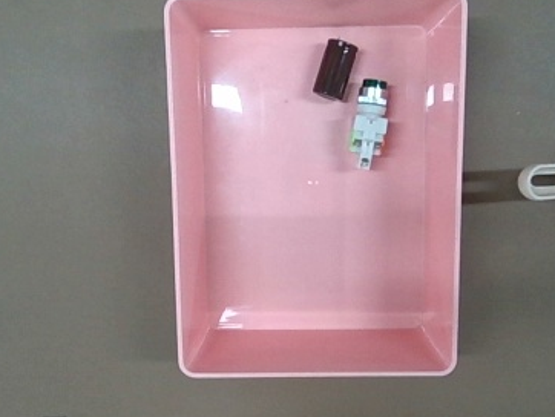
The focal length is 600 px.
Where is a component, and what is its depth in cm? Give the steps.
Position in the image: (371, 118)
Opposite edges: (362, 169), (379, 80)
Apparent size = √((379 − 362)² + (169 − 80)²) = 91 px
Actual size ≈ 8.2 cm
Depth = focal length × actual size ÷ apparent size = 600 × 8.2 ÷ 91 = 54.1 cm
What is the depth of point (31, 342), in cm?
62.1
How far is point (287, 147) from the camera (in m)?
0.585
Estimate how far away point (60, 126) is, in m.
0.585
